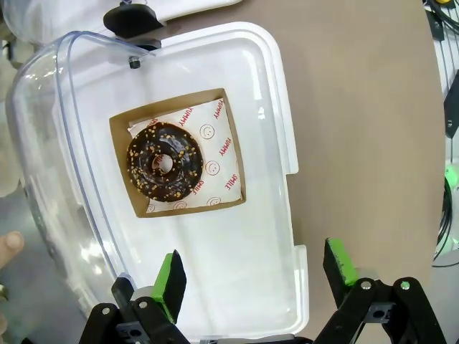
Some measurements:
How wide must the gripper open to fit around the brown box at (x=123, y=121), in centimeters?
14.8
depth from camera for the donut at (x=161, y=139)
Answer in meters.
0.288
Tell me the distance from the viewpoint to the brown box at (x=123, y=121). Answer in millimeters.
290
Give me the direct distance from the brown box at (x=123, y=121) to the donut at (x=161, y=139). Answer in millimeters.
55
